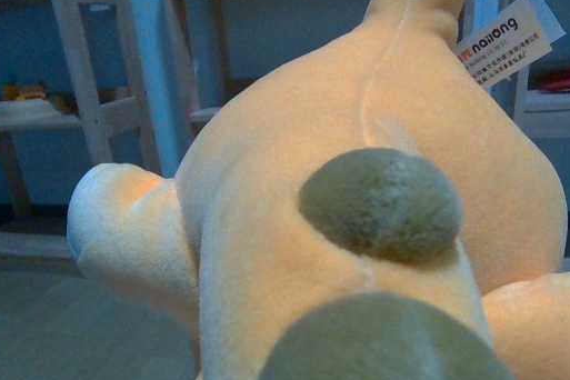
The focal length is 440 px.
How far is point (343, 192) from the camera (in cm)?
6.4
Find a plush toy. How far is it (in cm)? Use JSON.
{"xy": [363, 227], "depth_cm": 6.1}
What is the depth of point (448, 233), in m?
0.06
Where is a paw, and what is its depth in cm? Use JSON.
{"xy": [379, 203], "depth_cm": 6.1}
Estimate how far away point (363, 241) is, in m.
0.06
